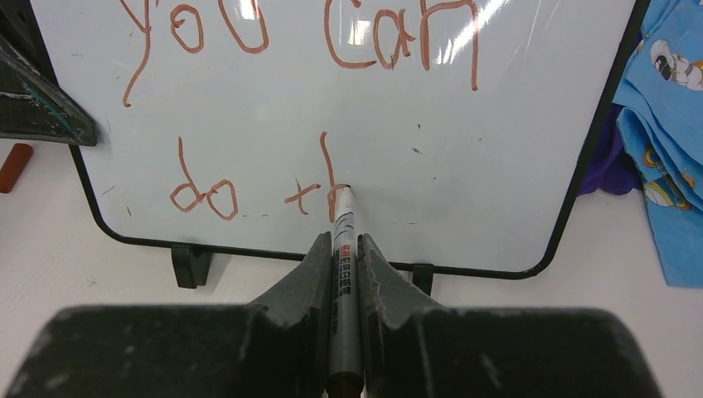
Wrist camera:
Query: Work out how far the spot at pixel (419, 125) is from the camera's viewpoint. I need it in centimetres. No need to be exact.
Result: 20 centimeters
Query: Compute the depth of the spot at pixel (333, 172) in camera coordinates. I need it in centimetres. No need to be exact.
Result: 21 centimeters
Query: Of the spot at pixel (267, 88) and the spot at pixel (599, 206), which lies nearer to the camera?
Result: the spot at pixel (267, 88)
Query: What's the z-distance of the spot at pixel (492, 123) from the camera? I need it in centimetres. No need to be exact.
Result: 19 centimeters
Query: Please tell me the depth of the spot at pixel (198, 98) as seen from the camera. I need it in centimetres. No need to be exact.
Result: 20 centimeters
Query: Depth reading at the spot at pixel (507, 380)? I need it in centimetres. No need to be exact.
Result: 3 centimeters
